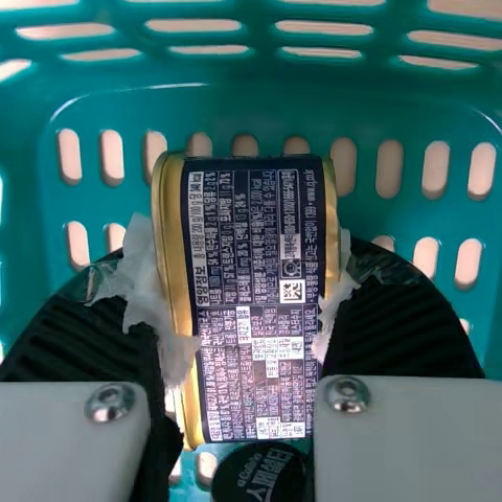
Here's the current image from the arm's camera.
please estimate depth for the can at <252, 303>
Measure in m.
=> The can at <252, 303> sits about 0.110 meters away.
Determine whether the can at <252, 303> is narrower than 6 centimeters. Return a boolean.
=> true
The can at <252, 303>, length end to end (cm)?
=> 8.2 centimeters end to end.
